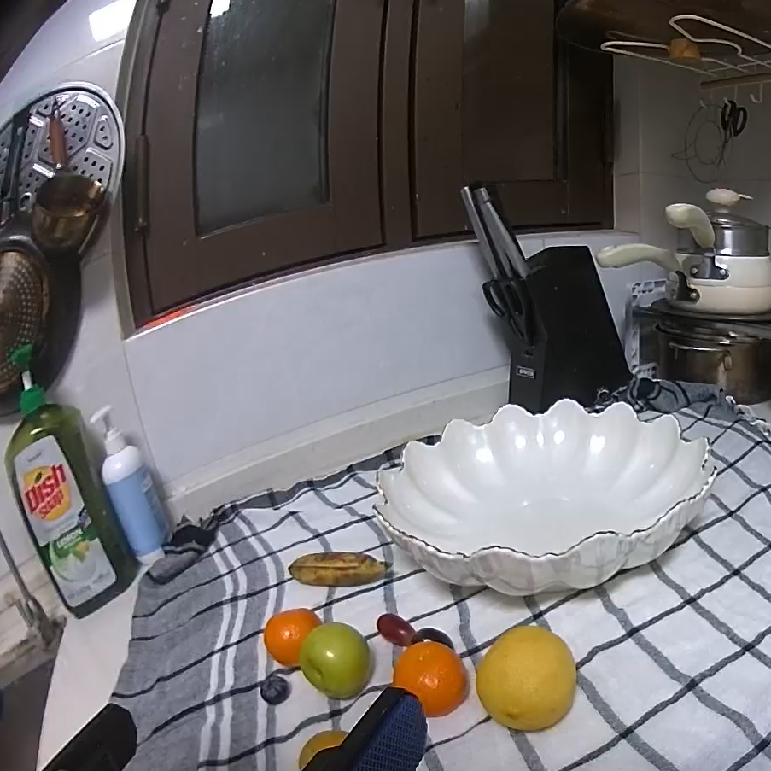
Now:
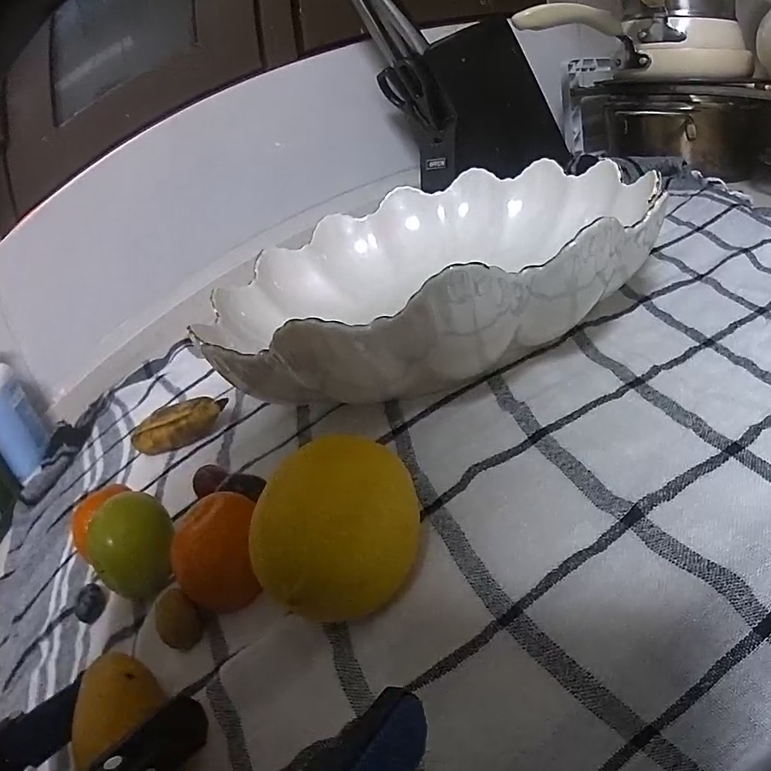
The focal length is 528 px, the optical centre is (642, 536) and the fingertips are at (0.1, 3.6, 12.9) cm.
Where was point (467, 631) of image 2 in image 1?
[602, 740]
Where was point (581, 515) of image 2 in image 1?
[662, 682]
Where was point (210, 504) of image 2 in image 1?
[421, 648]
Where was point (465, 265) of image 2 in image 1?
[599, 528]
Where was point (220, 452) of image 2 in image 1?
[385, 601]
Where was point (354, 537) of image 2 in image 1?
[554, 687]
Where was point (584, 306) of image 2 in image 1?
[662, 549]
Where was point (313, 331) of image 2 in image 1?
[508, 556]
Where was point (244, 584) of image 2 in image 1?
[453, 701]
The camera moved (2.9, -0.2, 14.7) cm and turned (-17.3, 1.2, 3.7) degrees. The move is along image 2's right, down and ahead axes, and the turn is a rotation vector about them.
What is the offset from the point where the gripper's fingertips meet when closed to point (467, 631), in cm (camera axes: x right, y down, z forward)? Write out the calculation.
Same point in image 1: (602, 740)
Lens distortion: small
Without the rotation = (602, 740) rotated by (17.3, -1.2, -3.7) degrees = (601, 574)
Parallax in x = 601 − 467 = 134 px
Pixels from centre = 601 − 642 = -41 px
Depth = (focal length × move right − pixels from centre × move ahead) / parallax = (528 × 2.9 − (-41) × 14.7) / 134 = (1531.2 − (-602.7)) / 134 = 2133.9 / 134 = 15.9 cm
Right of the camera ≈ -5.5 cm
Down from the camera ≈ 3.0 cm
From the fingertips = (right, down, depth) − fingertips = (-5.5, 3.0, 15.9) − (0.1, 3.6, 12.9) = (-5.6, -0.6, 3.0) cm
Would the fingertips close on that exact spot? no
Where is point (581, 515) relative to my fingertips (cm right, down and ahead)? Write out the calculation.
Same point in image 1: (662, 682)
Lens distortion: small
Without the rotation = (662, 682) rotated by (17.3, -1.2, -3.7) degrees = (654, 518)
Parallax in x = 654 − 581 = 73 px
Pixels from centre = 654 − 642 = 12 px
Depth = (focal length × move right − pixels from centre × move ahead) / parallax = (528 × 2.9 − 12 × 14.7) / 73 = (1531.2 − 176.4) / 73 = 1354.8 / 73 = 18.6 cm
Right of the camera = (x − centre x) × depth / focal length = (581 − 642) × 18.6 / 528 = -2.1 cm
Down from the camera = (y − centre y) × depth / focal length = (515 − 536) × 18.6 / 528 = -0.7 cm
From the fingertips = (right, down, depth) − fingertips = (-2.1, -0.7, 18.6) − (0.1, 3.6, 12.9) = (-2.2, -4.3, 5.7) cm
Would the fingertips close on that exact spot? no
